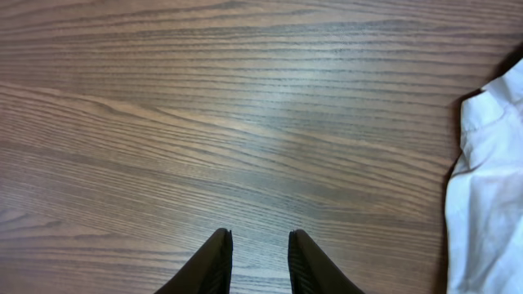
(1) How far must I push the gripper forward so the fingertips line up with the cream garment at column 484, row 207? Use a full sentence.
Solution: The along-axis distance from the fingertips to the cream garment at column 484, row 207 works out to 12.4 centimeters.
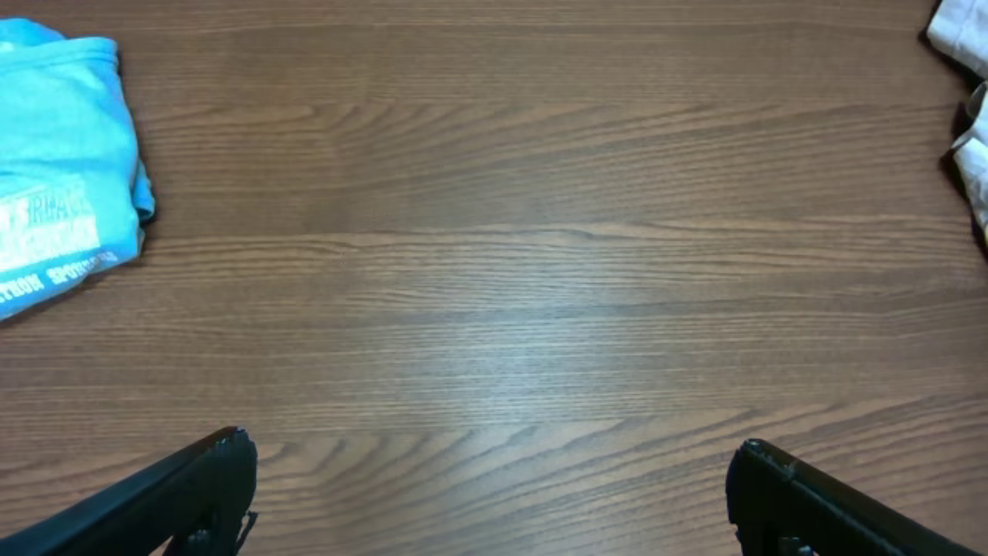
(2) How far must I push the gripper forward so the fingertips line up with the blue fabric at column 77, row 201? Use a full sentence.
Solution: The along-axis distance from the fingertips to the blue fabric at column 77, row 201 works out to 26.5 centimeters.
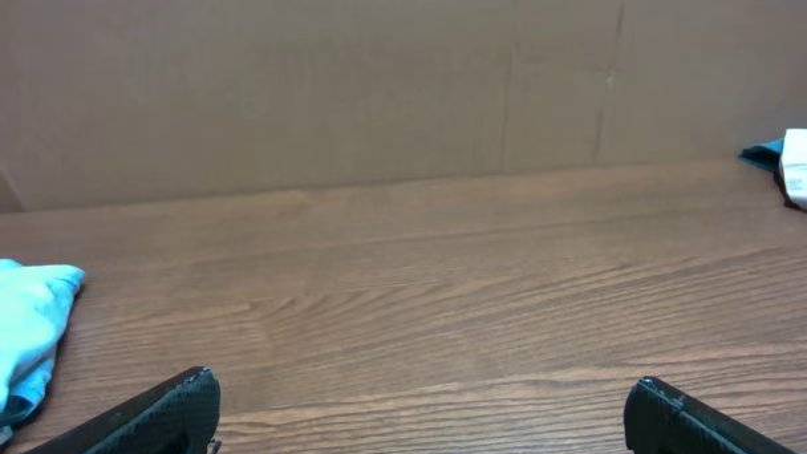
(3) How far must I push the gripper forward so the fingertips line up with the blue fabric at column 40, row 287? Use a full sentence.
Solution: The along-axis distance from the fingertips to the blue fabric at column 40, row 287 works out to 23.2 centimeters.
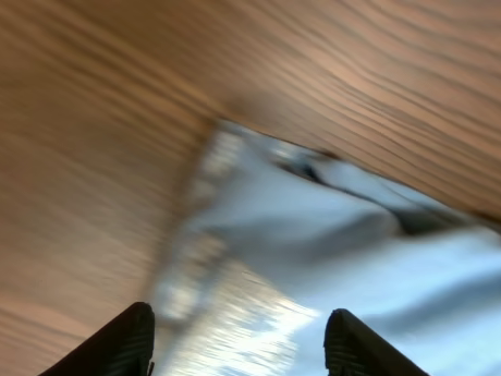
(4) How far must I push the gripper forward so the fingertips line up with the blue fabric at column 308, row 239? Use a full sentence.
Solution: The along-axis distance from the fingertips to the blue fabric at column 308, row 239 works out to 10.3 centimeters.
